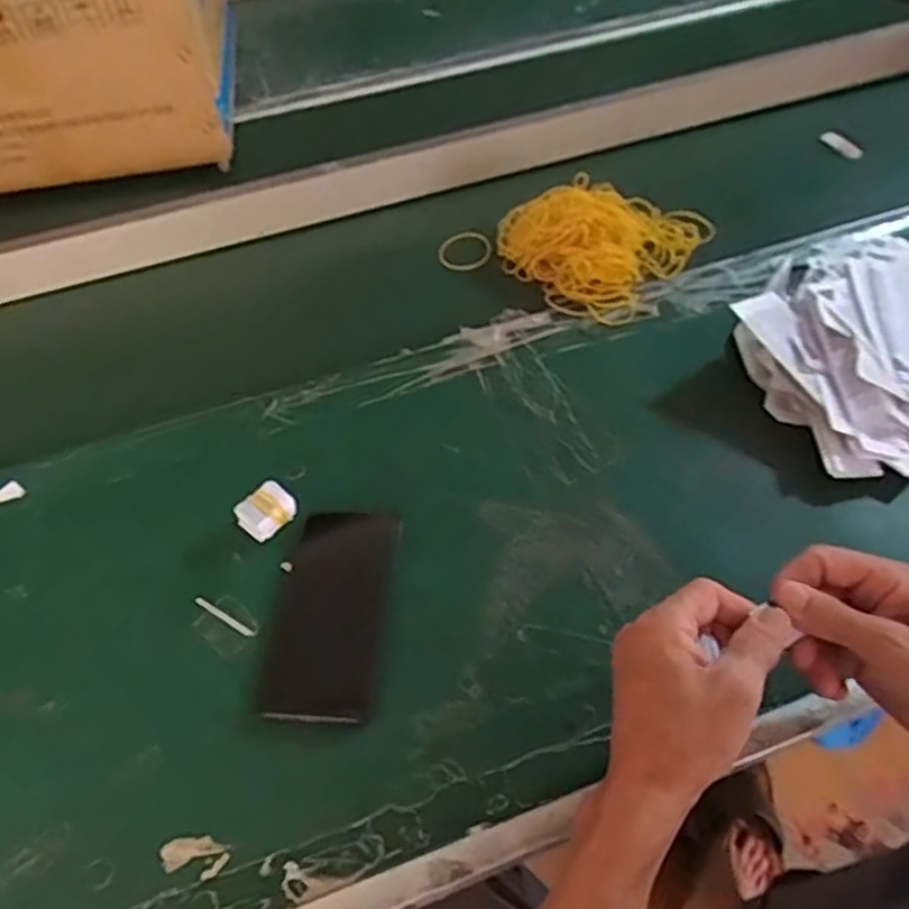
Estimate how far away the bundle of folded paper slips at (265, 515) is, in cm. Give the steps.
Edge pixels: (242, 530), (287, 491)
Physical size across the view ≈ 4.5 cm
Size in pixels = √((287 − 242)² + (530 − 491)²) = 60 px
Focal length ≈ 780 px
Depth = focal length × physical size ÷ size in pixels = 780 × 4.5 ÷ 60 = 58.5 cm
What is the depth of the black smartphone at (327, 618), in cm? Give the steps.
Edge pixels: (342, 512), (311, 723)
Physical size across the view ≈ 15.2 cm
Size in pixels = √((342 − 311)² + (723 − 512)²) = 213 px
Depth = focal length × physical size ÷ size in pixels = 780 × 15.2 ÷ 213 = 55.7 cm
